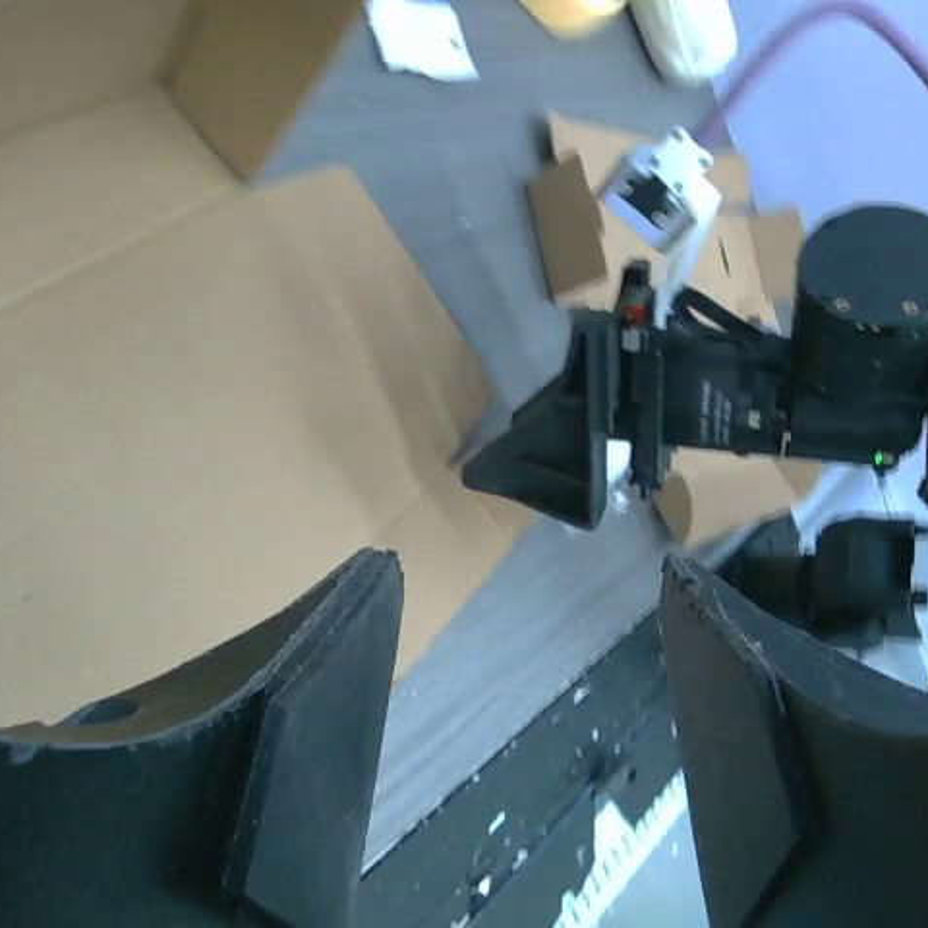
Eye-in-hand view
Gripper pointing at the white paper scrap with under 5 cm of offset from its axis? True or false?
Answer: False.
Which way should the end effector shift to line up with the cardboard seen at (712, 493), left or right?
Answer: Right.
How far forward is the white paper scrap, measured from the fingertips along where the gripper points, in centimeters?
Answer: Approximately 42.7 cm.
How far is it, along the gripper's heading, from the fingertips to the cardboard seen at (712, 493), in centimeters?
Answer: Approximately 26.2 cm.
